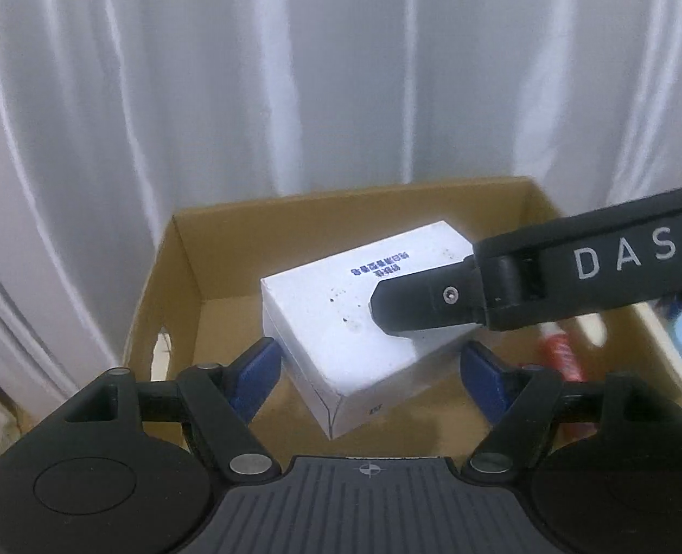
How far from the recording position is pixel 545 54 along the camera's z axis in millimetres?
398

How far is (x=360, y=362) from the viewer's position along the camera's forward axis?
0.131m

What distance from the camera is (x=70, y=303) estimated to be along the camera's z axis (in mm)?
533

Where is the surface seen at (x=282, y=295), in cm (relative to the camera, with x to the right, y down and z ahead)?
(-2.1, 0.7, 14.5)

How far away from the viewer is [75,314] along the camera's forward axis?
1.801 ft

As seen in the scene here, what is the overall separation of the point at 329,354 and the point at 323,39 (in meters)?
0.392

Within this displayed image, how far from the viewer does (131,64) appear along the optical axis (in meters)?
0.400

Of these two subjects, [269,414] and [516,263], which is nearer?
[516,263]

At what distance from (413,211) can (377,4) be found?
238 mm

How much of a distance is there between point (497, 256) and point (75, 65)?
52.1cm

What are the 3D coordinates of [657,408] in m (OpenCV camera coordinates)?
(0.070, 0.031, 0.067)

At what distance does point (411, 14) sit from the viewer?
38.0cm

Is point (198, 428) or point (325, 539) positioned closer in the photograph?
point (325, 539)

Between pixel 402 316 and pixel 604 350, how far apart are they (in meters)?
0.275

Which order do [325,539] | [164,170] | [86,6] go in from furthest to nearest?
[164,170]
[86,6]
[325,539]

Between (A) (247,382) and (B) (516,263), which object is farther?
(A) (247,382)

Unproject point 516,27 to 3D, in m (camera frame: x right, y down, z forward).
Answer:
(0.204, -0.296, 0.382)

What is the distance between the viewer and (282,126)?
46.3 centimetres

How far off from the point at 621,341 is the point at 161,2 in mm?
578

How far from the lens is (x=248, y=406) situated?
0.388ft

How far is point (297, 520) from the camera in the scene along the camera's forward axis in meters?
0.052

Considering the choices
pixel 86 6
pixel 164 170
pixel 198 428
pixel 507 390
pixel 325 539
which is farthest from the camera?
pixel 164 170

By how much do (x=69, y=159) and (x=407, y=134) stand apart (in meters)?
0.430
